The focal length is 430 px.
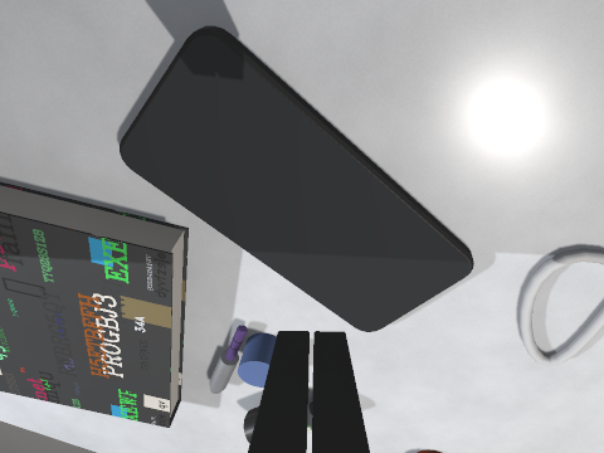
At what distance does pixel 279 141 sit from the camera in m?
0.17

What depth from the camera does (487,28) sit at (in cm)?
14.6

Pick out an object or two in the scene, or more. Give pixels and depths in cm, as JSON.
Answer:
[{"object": "cylinder", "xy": [257, 359], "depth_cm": 24.5}, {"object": "book", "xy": [53, 297], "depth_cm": 23.4}, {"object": "plug", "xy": [227, 361], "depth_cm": 26.6}, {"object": "phone", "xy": [288, 185], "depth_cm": 18.7}]

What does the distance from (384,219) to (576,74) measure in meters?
0.09

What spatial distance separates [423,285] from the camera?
0.21m

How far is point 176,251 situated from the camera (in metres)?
0.22

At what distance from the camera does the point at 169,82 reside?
168 mm

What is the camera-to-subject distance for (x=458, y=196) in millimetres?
186

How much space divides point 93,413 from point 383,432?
0.22 metres

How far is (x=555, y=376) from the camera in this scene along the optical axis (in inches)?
9.67

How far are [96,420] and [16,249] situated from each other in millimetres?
199

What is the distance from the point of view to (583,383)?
9.66 inches

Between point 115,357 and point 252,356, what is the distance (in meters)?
0.08

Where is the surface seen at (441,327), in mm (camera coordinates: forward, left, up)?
(236, -78, -57)

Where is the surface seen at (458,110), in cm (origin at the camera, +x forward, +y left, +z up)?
(16.4, -6.1, 4.5)
